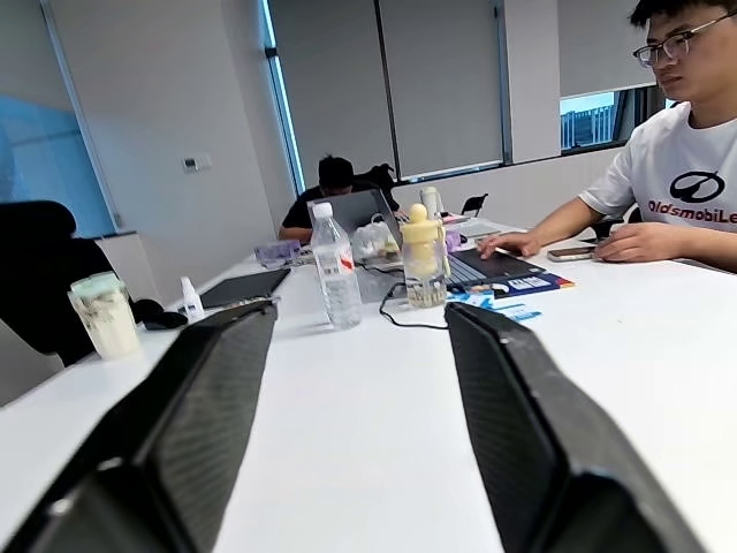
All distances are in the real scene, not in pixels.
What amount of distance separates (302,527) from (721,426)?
36.0cm

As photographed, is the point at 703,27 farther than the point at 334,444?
Yes

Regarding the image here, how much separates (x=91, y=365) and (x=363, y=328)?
0.536 m

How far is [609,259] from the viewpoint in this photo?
0.772 metres

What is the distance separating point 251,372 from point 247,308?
1.7 centimetres

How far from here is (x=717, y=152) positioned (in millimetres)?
687

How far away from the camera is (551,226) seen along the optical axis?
101.1cm

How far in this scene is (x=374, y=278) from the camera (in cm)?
97.4

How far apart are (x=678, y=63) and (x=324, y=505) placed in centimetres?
97.6

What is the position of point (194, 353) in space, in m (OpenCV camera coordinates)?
(-0.034, 0.011, 0.067)

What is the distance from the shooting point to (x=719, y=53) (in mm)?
620

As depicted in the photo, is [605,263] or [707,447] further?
[605,263]

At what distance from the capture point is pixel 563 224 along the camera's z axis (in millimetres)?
1006

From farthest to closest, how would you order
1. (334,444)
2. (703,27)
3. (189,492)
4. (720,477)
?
(703,27) > (334,444) > (720,477) > (189,492)

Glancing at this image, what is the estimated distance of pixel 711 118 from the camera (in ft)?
2.300

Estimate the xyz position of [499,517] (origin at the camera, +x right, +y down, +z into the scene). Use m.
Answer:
(0.025, 0.043, 0.067)

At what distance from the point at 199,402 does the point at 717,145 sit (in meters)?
1.006

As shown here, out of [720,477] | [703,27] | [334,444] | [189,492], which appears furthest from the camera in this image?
[703,27]

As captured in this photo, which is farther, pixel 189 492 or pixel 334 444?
pixel 334 444

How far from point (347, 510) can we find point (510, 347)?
266 millimetres

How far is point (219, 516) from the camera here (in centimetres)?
6.7

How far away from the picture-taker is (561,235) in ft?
3.303

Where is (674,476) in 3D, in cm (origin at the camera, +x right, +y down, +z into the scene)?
(22.6, 13.5, 25.8)
